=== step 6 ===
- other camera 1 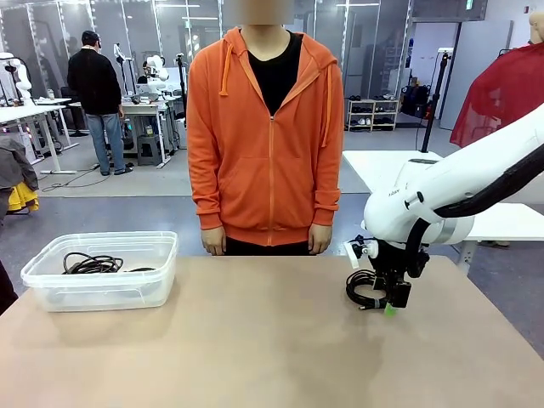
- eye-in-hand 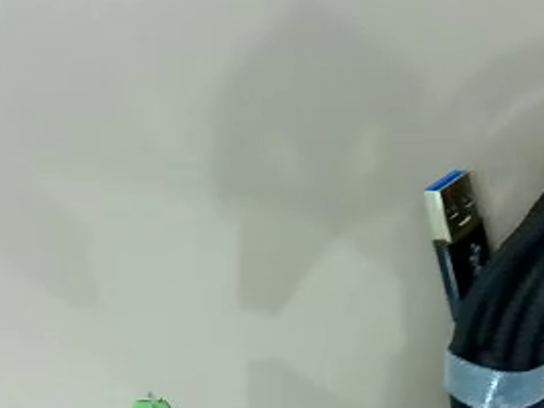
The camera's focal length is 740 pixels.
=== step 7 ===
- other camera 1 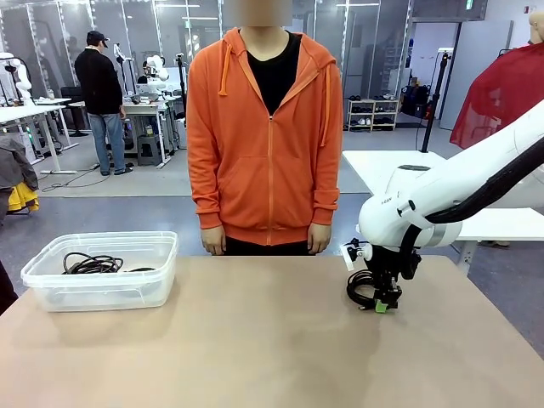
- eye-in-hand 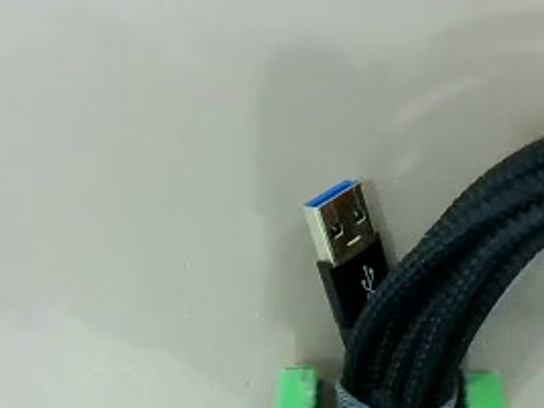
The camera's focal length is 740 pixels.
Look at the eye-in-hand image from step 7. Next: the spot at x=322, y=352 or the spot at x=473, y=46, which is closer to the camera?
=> the spot at x=473, y=46
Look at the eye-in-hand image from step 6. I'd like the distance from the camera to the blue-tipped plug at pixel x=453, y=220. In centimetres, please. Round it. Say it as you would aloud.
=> sixteen centimetres
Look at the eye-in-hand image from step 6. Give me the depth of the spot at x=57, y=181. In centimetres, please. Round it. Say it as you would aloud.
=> seventeen centimetres
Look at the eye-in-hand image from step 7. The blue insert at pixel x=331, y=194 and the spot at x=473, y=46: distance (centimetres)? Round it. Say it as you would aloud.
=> four centimetres
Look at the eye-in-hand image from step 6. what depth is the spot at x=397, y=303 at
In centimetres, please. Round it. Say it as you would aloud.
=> seventeen centimetres
